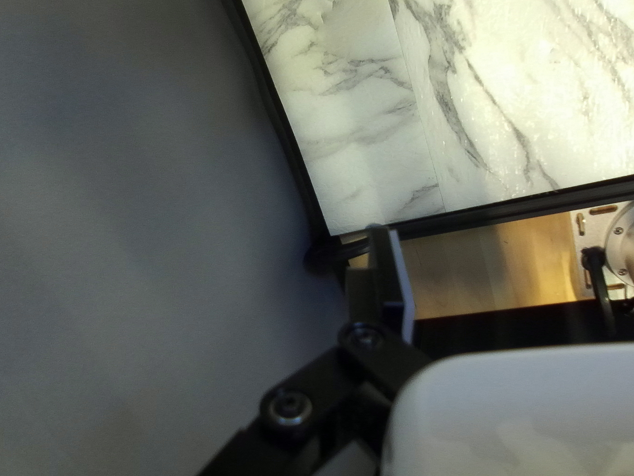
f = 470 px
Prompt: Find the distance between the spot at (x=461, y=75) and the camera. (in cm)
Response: 50.9 cm.

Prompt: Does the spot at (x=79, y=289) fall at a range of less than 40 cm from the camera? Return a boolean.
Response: True

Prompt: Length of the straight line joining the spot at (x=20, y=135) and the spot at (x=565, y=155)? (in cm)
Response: 50.5 cm.

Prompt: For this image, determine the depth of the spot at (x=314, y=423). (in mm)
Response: 90 mm.

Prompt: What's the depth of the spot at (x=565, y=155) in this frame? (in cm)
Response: 51.5 cm.

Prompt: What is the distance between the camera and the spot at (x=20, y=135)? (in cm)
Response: 31.1 cm.

